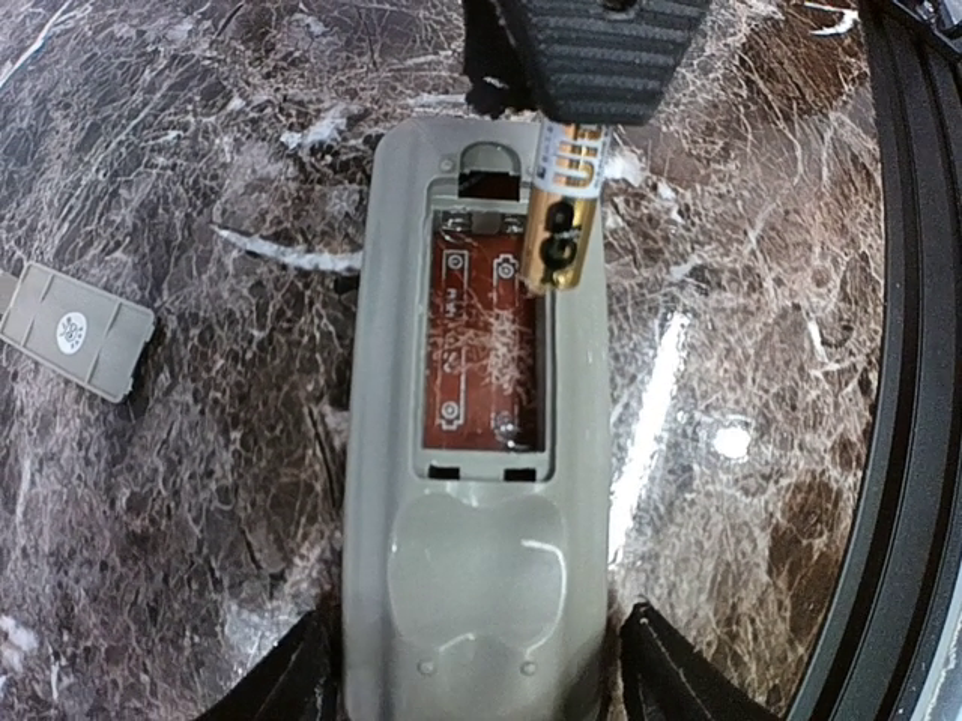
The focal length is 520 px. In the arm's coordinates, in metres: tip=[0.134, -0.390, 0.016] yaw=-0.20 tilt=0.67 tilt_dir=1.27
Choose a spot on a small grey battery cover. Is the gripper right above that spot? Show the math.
Small grey battery cover: pixel (87, 334)
Where the gripper would land: (480, 635)
Offset right in the image ≈ -0.096 m
Offset up in the image ≈ 0.063 m
Image right, in the arm's axes = (cos(yaw), sin(yaw)) = (cos(-0.20), sin(-0.20)) = (0.980, -0.199)
Image up, in the arm's axes = (-sin(yaw), cos(yaw)) = (0.199, 0.980)
Move = offset right × image right + offset up × image up = -0.096 × (0.980, -0.199) + 0.063 × (0.199, 0.980) = (-0.082, 0.081) m
Goal = tip + move = (0.134, -0.390) + (-0.082, 0.081) = (0.052, -0.309) m
Distance to move = √((-0.082)² + 0.081²) = 0.115 m
Lined up (within 0.02 m)? 0.115 ≥ 0.02, so no
